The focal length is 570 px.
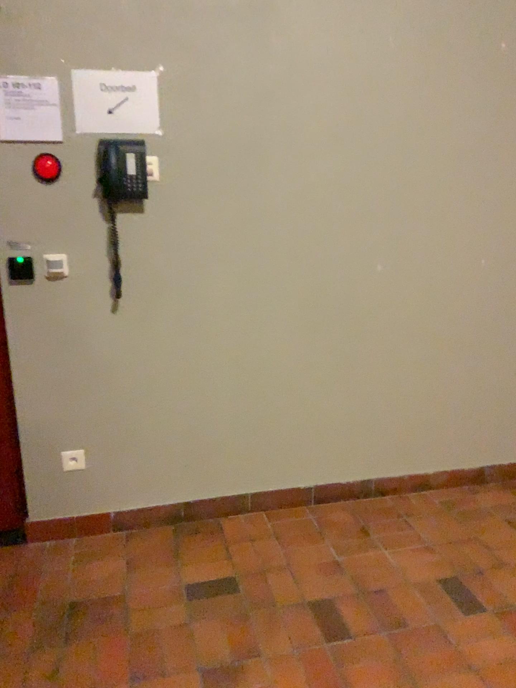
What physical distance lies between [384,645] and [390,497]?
91 centimetres

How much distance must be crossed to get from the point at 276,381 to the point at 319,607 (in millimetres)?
899

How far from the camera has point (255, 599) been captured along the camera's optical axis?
2010 millimetres

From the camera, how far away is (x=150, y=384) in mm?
2324

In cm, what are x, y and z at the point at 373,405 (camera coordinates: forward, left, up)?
(261, -54, -32)

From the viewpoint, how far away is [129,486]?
7.91 feet

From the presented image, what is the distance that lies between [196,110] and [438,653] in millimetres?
2027

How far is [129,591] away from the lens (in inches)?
80.6

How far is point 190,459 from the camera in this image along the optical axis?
2.45 meters

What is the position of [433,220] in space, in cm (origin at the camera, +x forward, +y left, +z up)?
(245, -76, 50)

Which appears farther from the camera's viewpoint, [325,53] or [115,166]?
[325,53]

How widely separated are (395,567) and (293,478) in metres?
0.60

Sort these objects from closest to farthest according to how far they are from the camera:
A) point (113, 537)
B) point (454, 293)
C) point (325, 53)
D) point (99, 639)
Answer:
point (99, 639) < point (325, 53) < point (113, 537) < point (454, 293)

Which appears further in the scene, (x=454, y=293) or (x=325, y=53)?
(x=454, y=293)

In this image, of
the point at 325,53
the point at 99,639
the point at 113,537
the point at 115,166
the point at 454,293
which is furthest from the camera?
the point at 454,293

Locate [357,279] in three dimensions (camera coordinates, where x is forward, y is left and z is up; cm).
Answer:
(243, -43, 24)

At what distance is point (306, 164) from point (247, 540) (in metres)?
1.55

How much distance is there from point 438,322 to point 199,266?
1124 mm

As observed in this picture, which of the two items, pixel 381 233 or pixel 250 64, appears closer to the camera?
pixel 250 64

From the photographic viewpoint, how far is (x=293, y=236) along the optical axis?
7.60 feet

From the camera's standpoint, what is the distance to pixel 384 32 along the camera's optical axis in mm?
2205

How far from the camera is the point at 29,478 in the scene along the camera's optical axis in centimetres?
232

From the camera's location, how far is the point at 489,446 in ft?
9.27
